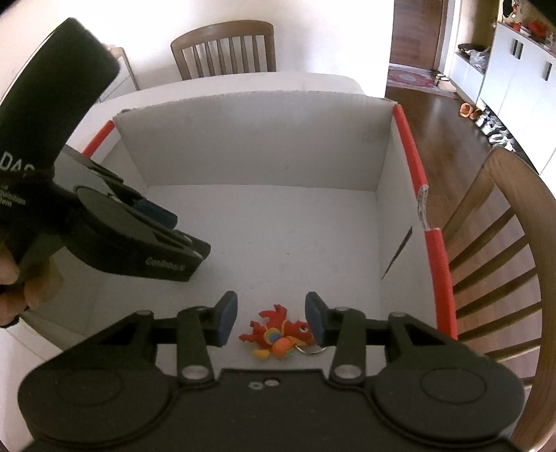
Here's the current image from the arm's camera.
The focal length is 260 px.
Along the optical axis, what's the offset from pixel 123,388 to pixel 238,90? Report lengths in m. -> Around 0.378 metres
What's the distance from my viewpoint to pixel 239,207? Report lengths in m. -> Around 0.264 metres
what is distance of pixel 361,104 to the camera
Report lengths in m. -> Around 0.179 metres
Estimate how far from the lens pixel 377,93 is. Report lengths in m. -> Around 1.080 metres
